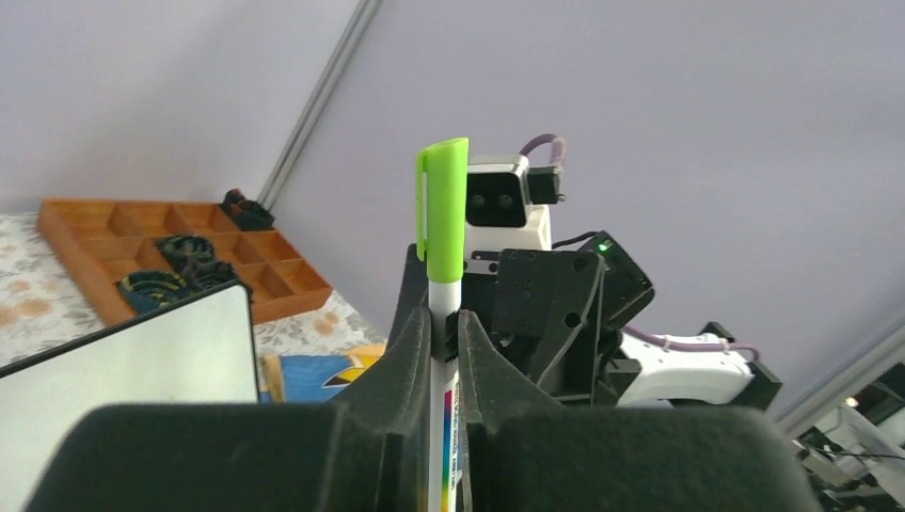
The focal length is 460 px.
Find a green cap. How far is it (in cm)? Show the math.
Pixel: (441, 164)
Edges: (442, 142), (442, 282)
Size in the image = 282 - 142 = 140 px
Actual size ≈ 4.0 cm
Depth = focal length * actual size / size in the image = 460 * 4.0 / 140 = 13.1 cm
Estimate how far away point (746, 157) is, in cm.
70.4
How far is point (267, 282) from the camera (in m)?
0.80
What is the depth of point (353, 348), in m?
0.79
